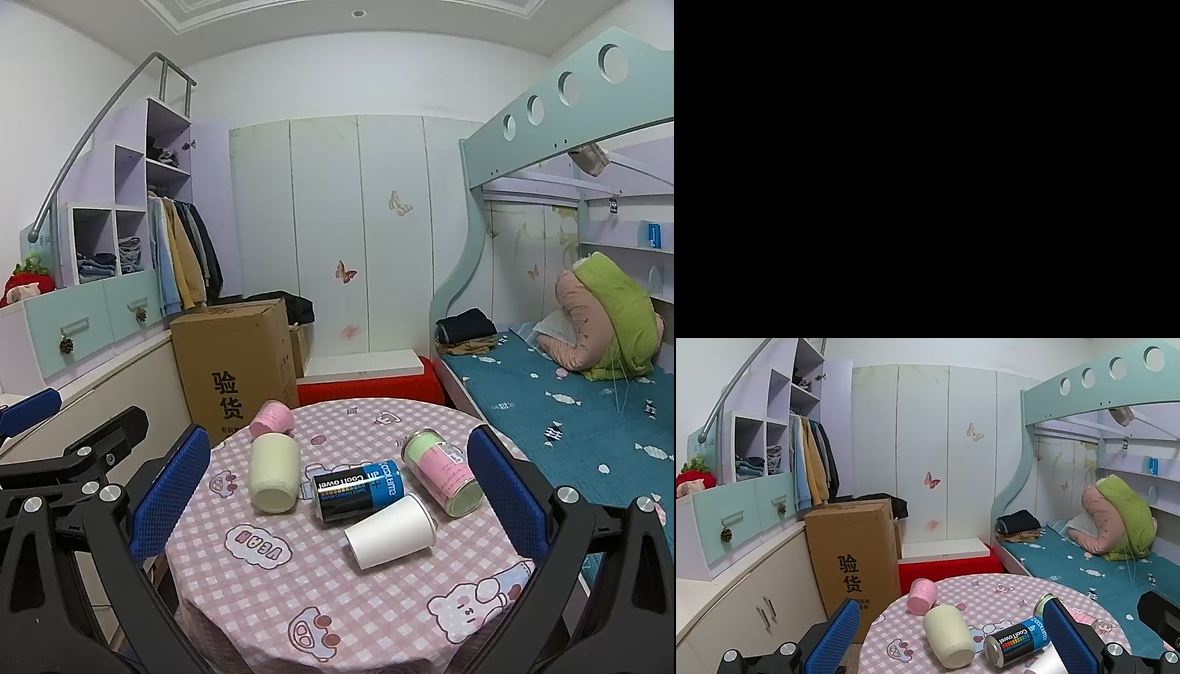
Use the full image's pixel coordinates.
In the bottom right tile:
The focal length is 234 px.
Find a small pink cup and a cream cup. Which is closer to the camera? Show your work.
Small pink cup: at (921, 596), depth ≈ 50.6 cm
Cream cup: at (949, 641), depth ≈ 35.2 cm
Depths: 35.2 < 50.6
Closer: cream cup
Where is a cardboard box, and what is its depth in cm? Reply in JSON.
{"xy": [854, 559], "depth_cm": 111.9}
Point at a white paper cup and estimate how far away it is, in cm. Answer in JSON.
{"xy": [1045, 671], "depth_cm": 28.5}
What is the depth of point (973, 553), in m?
1.68
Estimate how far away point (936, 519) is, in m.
1.88
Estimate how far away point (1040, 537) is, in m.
1.81
